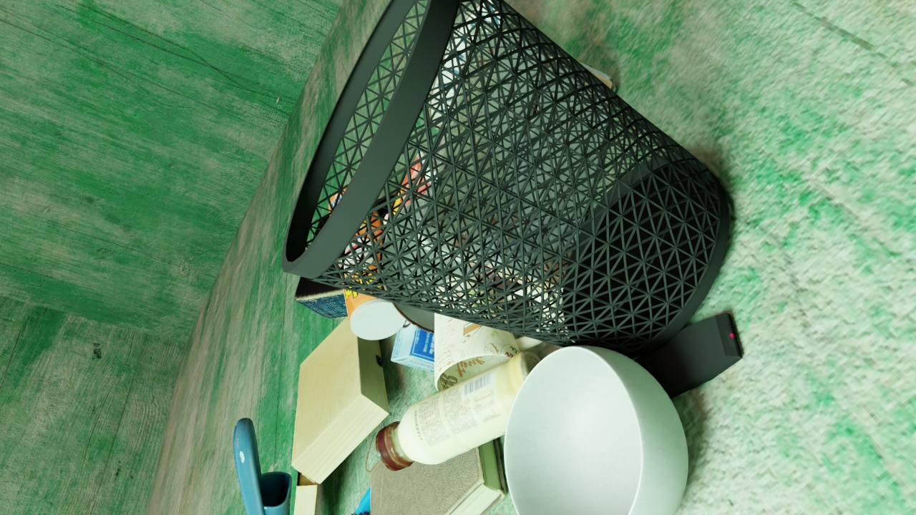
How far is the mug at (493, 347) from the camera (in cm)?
60.2
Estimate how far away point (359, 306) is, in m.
0.763
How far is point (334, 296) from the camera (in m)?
0.883
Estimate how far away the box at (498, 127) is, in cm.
58.9
